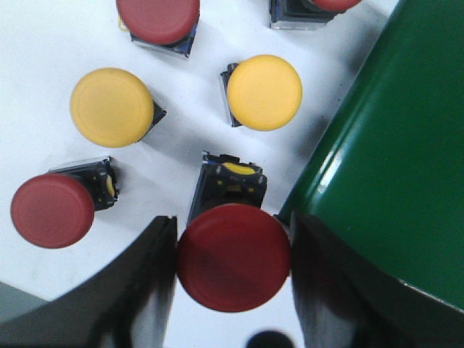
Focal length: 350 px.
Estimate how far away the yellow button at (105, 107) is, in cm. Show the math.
Physical span: about 3.7 cm
Edge pixels: (71, 107), (153, 107)
Apparent span = 153 - 71 = 82 px
Depth = focal length * physical span / apparent span = 350 * 3.7 / 82 = 15.8 cm
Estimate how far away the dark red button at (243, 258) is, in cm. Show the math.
Physical span: about 3.7 cm
Edge pixels: (177, 258), (289, 258)
Apparent span = 289 - 177 = 112 px
Depth = focal length * physical span / apparent span = 350 * 3.7 / 112 = 11.6 cm
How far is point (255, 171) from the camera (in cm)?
15.9
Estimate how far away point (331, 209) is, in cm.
19.8
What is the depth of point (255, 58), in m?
0.176
